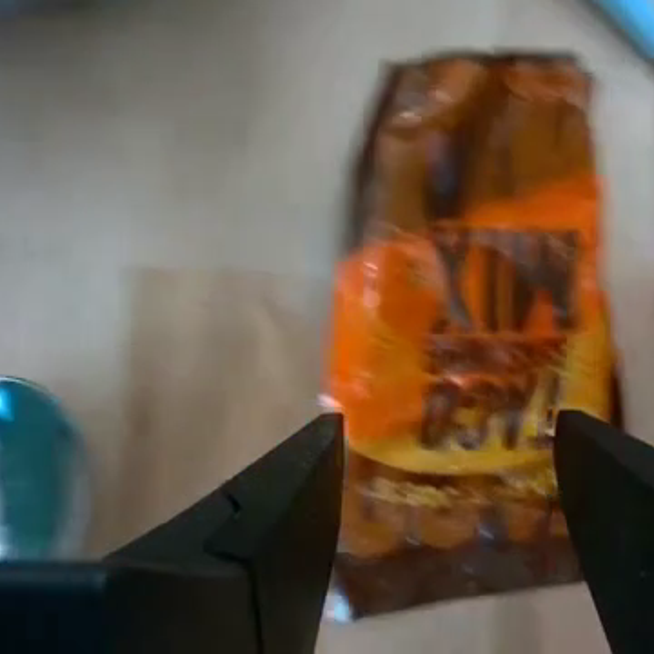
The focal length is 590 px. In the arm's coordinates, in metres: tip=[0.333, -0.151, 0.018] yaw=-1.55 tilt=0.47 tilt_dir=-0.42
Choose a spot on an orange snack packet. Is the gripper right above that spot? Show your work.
Orange snack packet: pixel (471, 336)
Where the gripper would land: (433, 428)
Error right in the image ≈ 0.007 m
Error up in the image ≈ 0.019 m
Image right, in the arm's axes = (cos(yaw), sin(yaw)) = (cos(-1.55), sin(-1.55)) = (0.021, -1.000)
Image up, in the arm's axes = (-sin(yaw), cos(yaw)) = (1.000, 0.021)
Move = error right · image right + error up · image up = 0.007 · (0.021, -1.000) + 0.019 · (1.000, 0.021) = (0.019, -0.007) m
Goal = tip + move = (0.333, -0.151) + (0.019, -0.007) = (0.352, -0.158) m
Distance to move = √(0.019² + (-0.007)²) = 0.02025 m
Lined up (within 0.02 m)? 0.02025 ≥ 0.02, so no
